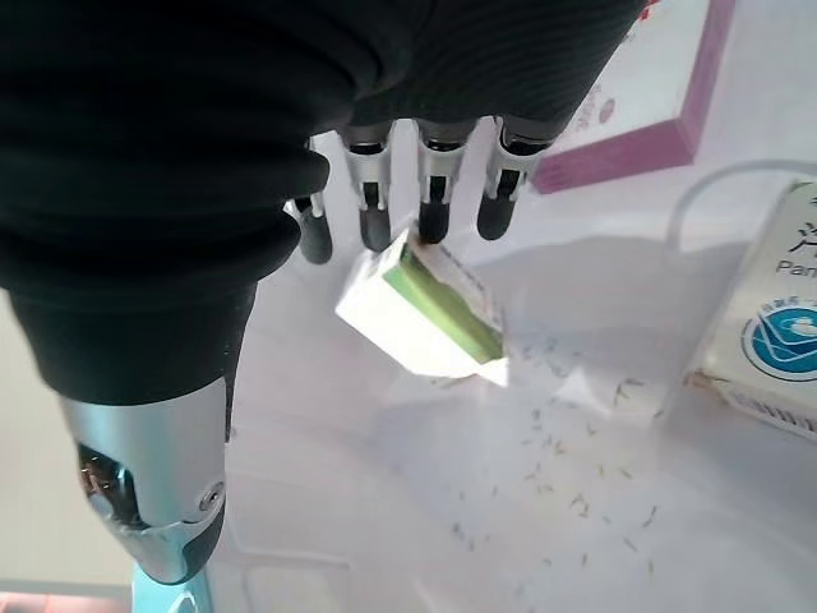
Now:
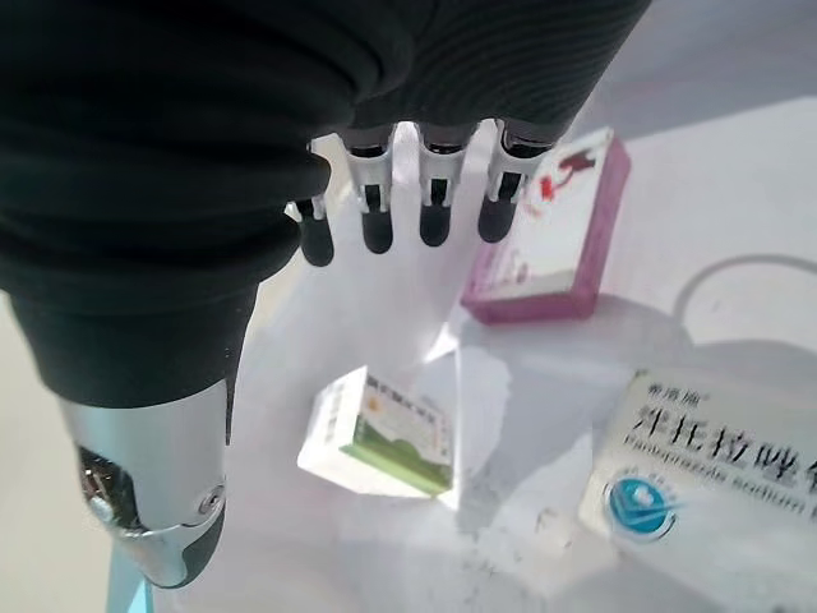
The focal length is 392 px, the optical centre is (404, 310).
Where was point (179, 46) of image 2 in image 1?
on the gripper
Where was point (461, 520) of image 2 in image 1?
[518, 396]
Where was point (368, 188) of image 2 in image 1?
on the gripper
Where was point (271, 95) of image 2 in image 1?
on the gripper
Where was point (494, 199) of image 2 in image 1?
on the gripper
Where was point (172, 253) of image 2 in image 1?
on the gripper
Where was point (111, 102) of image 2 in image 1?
on the gripper
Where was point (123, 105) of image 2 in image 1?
on the gripper
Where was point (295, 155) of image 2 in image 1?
on the gripper
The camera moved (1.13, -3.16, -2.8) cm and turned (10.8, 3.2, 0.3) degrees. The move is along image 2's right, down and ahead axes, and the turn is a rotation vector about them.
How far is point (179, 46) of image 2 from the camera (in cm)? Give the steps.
In image 1: it moves with the camera, so can't triangulate
Estimated depth ≈ 4.8 cm
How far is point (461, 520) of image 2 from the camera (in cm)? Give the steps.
In image 1: (518, 396)
Lens distortion: small
Corrected for the turn = (518, 396) rotated by (-10.8, -3.2, -0.3) degrees = (501, 475)
Parallax in y = 475 - 520 = -45 px
Pixels from centre = 475 - 310 = 165 px
Depth = (focal length * move down - pixels from centre * move ahead) / parallax = (392 * (-3.16) - 165 * (-2.8)) / (-45) = (-1238.72 - (-462)) / (-45) = -776.72 / (-45) = 17.3 cm
